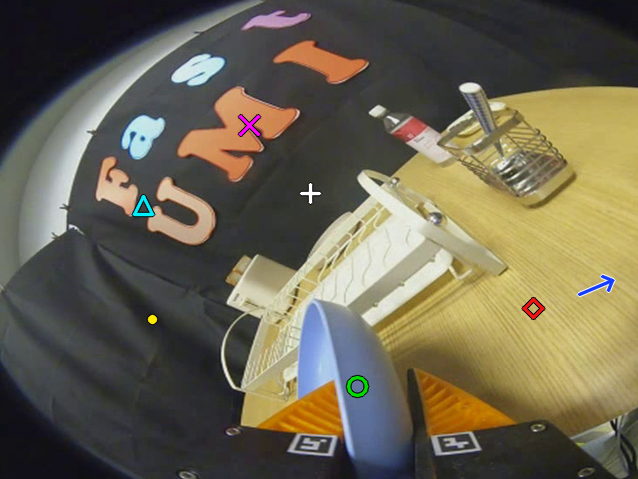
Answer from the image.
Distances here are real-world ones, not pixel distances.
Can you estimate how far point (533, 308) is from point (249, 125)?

833 millimetres

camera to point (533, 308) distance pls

152 millimetres

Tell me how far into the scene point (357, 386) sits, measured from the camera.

91 millimetres

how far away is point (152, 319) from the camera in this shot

931 millimetres

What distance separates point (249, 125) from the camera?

760 millimetres

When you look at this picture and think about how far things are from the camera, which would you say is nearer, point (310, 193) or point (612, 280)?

point (612, 280)

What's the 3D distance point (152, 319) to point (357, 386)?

1111 millimetres

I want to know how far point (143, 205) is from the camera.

919 millimetres

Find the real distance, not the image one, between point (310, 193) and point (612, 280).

796 millimetres

